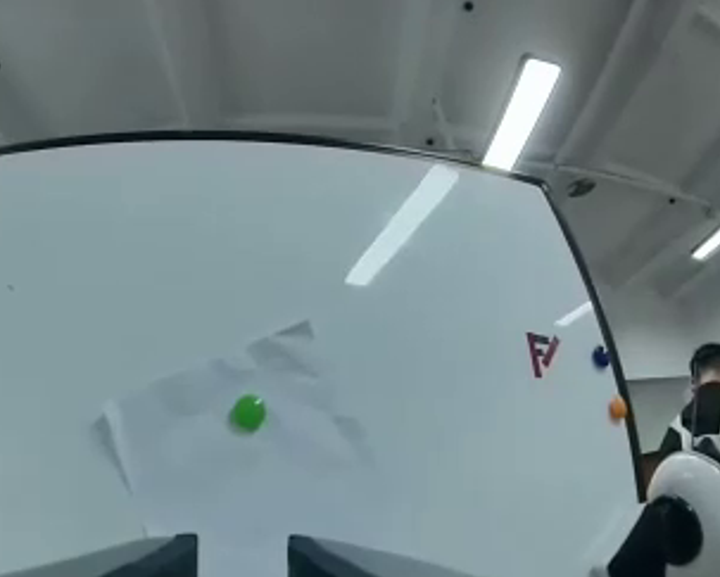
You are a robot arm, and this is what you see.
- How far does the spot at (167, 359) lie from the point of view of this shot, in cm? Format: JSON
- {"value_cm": 29.8}
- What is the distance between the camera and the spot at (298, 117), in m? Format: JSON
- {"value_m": 2.854}
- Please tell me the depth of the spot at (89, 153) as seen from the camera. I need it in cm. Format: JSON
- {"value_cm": 41.6}
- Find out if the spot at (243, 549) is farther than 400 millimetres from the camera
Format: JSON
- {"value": false}
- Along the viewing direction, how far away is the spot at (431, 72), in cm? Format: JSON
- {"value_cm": 253.8}
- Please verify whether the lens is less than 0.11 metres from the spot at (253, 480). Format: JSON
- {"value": false}
